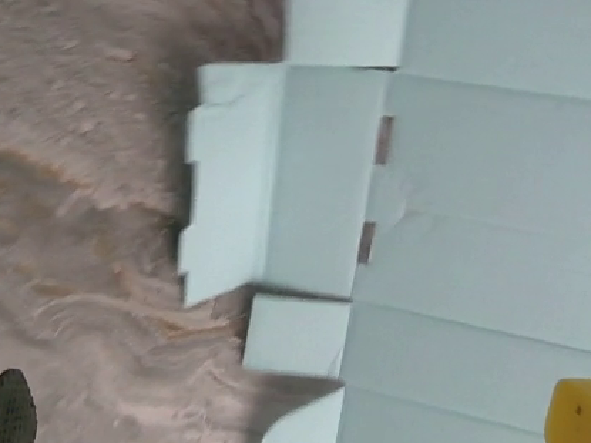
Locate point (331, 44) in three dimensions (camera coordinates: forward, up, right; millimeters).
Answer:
(200, 64, 13)

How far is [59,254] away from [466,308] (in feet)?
0.506

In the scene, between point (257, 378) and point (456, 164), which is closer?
point (456, 164)

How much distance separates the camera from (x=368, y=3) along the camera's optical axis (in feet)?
0.642

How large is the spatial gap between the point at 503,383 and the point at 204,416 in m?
0.124

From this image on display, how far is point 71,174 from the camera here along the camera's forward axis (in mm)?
185

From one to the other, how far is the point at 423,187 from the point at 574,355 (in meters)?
0.088

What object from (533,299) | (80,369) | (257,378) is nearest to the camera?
(80,369)

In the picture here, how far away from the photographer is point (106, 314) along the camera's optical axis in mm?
198

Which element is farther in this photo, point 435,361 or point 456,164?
point 435,361

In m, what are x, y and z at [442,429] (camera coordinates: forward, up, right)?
(0.244, -0.089, 0.063)

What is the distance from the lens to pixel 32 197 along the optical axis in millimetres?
175

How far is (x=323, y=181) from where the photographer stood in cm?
22.4

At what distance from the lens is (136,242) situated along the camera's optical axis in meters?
0.206

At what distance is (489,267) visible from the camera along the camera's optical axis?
0.718 feet

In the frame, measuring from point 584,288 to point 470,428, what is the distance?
0.076 m

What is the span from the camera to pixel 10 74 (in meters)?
0.167

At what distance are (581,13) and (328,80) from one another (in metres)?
0.088

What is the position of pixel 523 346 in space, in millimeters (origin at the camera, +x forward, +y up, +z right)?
(225, -49, 90)

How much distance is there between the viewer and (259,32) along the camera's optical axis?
249 mm

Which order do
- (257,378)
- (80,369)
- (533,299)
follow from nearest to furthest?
(80,369)
(533,299)
(257,378)

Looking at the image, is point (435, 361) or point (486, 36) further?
point (435, 361)

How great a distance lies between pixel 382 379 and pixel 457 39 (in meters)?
0.142
